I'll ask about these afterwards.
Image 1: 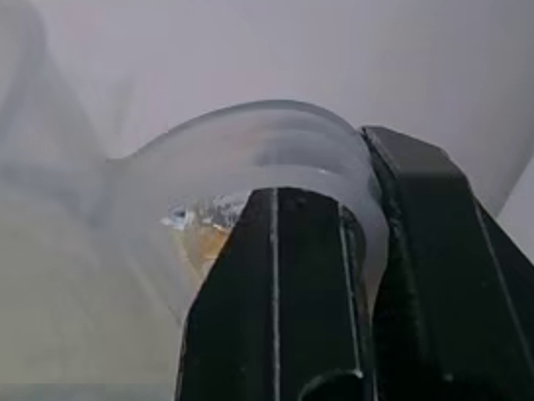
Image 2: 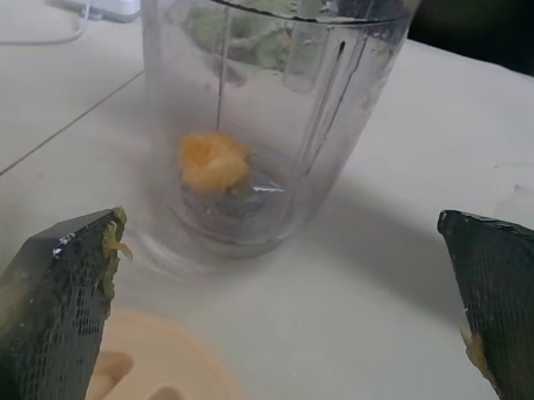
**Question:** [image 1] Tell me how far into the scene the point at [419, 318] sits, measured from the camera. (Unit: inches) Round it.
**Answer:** 3 inches

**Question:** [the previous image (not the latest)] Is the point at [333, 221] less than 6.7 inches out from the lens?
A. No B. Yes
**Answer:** B. Yes

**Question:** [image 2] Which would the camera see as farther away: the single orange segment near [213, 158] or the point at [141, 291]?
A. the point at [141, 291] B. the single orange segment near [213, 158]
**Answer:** A. the point at [141, 291]

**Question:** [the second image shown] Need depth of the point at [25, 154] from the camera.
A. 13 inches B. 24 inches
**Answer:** A. 13 inches

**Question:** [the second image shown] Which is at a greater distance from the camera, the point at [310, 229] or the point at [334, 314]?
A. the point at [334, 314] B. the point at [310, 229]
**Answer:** B. the point at [310, 229]

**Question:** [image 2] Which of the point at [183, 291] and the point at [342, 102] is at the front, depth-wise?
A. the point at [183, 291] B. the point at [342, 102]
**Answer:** B. the point at [342, 102]

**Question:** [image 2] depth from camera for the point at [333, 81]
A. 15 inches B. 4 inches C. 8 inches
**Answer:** C. 8 inches

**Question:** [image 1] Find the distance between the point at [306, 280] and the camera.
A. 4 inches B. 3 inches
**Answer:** B. 3 inches

